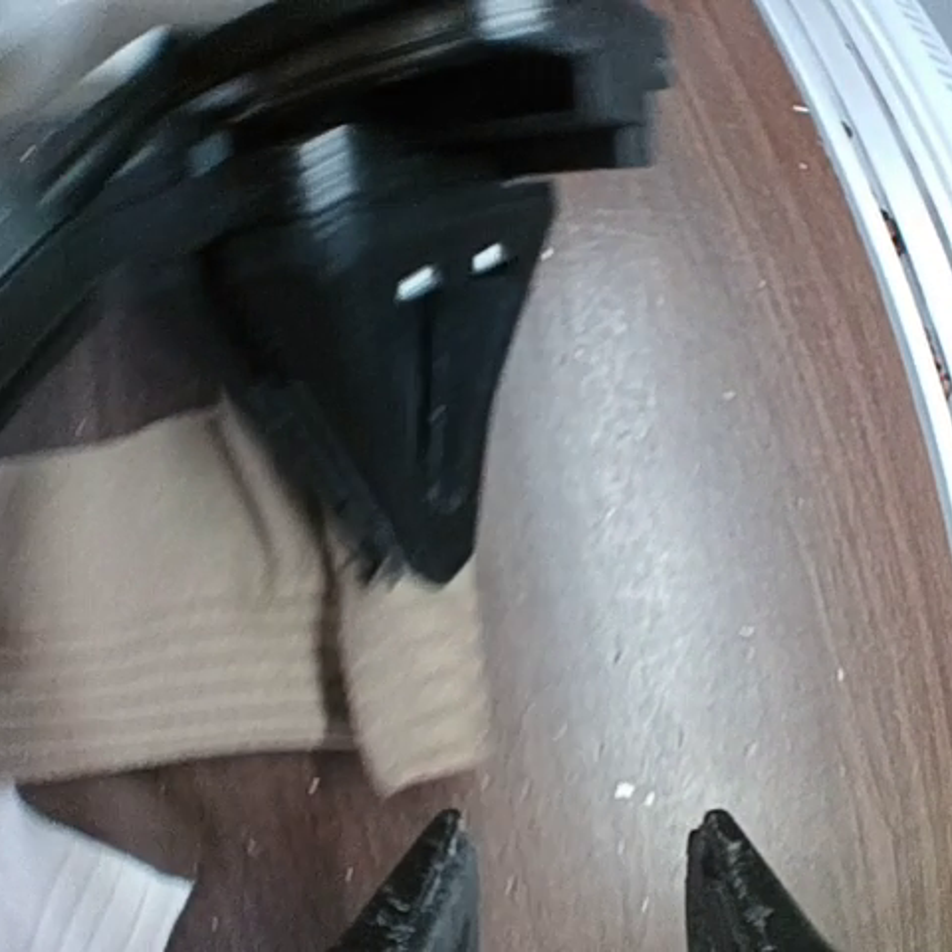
For the jaws to reach the tan-brown ribbed sock located at (137, 605), they need to travel 10.1 cm to the left, 1.1 cm up and 4.2 cm forward.
